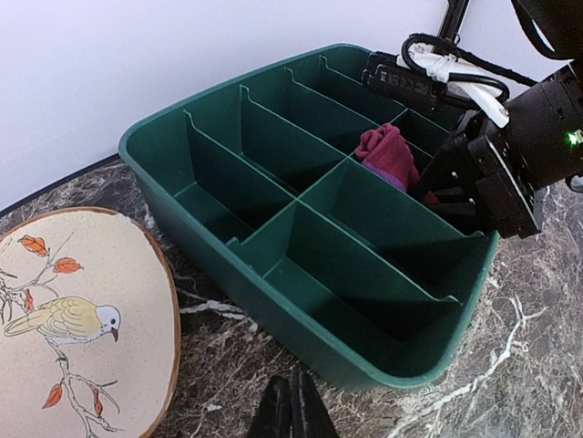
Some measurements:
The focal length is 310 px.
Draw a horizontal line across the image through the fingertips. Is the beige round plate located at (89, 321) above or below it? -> In the image, the beige round plate located at (89, 321) is above the fingertips.
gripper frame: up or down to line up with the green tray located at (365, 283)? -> Move down.
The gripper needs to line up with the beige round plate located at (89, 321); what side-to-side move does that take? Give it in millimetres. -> Approximately 136 mm to the left.
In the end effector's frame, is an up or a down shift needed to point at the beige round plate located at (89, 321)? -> Shift down.
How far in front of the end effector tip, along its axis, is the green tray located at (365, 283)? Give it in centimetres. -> I'd say 9.5 cm.
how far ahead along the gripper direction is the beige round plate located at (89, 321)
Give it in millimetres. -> Approximately 74 mm.
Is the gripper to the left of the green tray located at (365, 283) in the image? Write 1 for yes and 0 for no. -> 1
